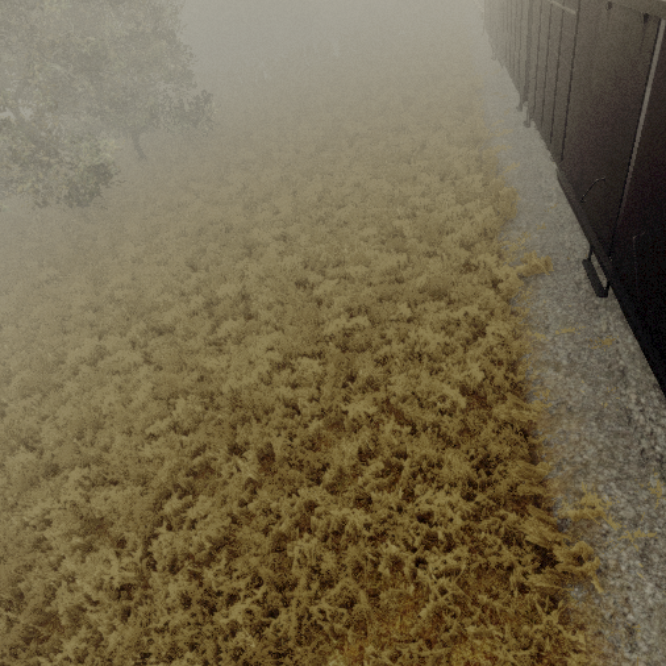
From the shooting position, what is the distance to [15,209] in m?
23.8

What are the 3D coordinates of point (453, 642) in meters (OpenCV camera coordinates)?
(1.44, 3.69, 4.96)

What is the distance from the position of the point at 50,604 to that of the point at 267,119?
27.4 meters

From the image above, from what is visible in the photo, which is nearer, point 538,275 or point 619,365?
point 619,365

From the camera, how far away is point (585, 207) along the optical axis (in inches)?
315

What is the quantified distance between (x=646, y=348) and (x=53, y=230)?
21.9 metres

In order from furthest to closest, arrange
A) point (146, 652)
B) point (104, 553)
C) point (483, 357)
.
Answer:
point (483, 357) → point (104, 553) → point (146, 652)

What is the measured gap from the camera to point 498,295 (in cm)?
921

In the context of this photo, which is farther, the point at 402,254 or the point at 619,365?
the point at 402,254

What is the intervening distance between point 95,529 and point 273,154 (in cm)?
1813

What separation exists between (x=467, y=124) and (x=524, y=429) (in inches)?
610

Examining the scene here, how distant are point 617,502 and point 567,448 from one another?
0.97m

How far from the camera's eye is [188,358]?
10.4 meters

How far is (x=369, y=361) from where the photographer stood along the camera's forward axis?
852 centimetres

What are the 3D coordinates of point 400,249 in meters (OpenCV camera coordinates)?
(1.96, -2.39, 11.99)

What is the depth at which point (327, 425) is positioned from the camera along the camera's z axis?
812cm

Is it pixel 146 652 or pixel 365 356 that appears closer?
pixel 146 652

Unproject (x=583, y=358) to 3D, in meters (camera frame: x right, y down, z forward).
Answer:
(4.40, 0.45, 7.21)

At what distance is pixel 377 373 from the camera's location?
845cm

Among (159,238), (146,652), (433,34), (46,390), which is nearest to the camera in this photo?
(146,652)

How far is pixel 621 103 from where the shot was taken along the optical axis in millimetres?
6026
